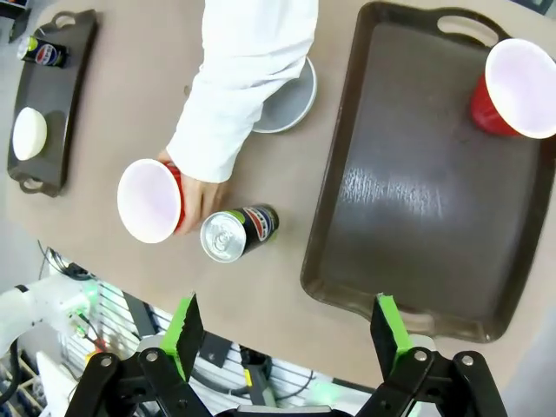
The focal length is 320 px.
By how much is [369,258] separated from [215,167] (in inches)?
8.51

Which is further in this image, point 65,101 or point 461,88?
point 65,101

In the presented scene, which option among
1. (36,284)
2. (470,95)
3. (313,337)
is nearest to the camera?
(470,95)

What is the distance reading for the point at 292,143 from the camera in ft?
1.300

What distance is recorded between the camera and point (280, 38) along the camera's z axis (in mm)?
247

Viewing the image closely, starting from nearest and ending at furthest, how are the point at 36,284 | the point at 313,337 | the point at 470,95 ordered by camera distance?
1. the point at 470,95
2. the point at 313,337
3. the point at 36,284

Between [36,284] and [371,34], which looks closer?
[371,34]

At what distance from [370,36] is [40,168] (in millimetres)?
693

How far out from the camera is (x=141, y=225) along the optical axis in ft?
1.153

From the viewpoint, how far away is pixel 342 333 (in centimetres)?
40.8

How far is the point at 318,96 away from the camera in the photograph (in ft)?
1.246

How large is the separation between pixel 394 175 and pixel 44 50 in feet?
2.157

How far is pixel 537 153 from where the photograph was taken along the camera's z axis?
0.303m

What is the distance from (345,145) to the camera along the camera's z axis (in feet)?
1.211

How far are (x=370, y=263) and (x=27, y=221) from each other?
0.777 metres

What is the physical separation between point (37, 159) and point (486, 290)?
0.872 metres

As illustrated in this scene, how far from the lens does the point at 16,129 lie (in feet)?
1.592

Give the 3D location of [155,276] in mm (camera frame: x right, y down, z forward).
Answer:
(-211, 101, 487)

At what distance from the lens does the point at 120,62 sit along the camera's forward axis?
0.463 metres

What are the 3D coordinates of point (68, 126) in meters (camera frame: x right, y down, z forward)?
(-0.412, -0.171, 0.492)

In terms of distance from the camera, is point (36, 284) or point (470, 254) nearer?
point (470, 254)

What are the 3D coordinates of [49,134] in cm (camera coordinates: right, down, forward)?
(-49.9, -17.4, 52.9)

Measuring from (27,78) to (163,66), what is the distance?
48.1cm
